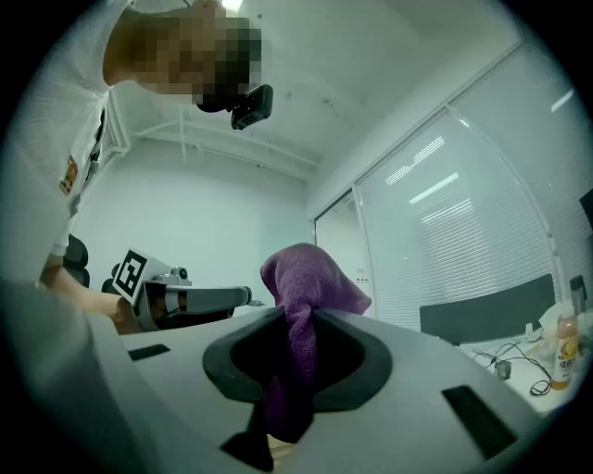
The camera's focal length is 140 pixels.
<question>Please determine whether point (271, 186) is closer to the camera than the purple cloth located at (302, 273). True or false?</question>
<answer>False</answer>
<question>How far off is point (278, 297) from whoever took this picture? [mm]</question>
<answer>117 millimetres</answer>
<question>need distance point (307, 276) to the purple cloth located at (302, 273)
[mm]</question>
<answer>5 millimetres</answer>
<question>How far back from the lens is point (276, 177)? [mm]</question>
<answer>2510 millimetres</answer>
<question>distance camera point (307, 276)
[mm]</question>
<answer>111 millimetres</answer>
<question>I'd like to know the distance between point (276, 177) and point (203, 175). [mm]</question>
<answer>1302 millimetres</answer>
